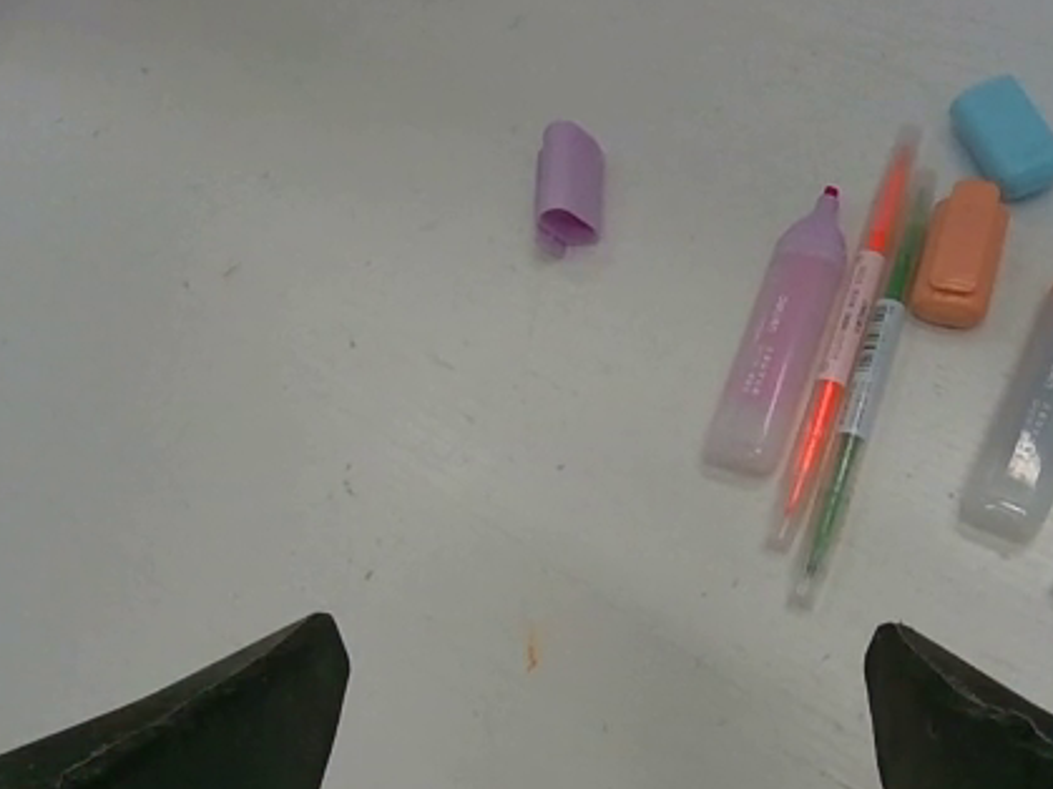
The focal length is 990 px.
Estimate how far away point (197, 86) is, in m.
0.415
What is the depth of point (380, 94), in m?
0.393
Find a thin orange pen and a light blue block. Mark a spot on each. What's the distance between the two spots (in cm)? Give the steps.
Thin orange pen: pixel (890, 202), depth ≈ 32.4 cm
Light blue block: pixel (1003, 131), depth ≈ 31.3 cm
Offset in the image plane ≈ 3.9 cm
Depth offset = 32.4 − 31.3 = 1.1 cm
Straight-line distance = √(offset in the image plane² + depth offset²) = √(3.9² + 1.1²) = 4.1 cm
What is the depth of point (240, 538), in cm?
33.8
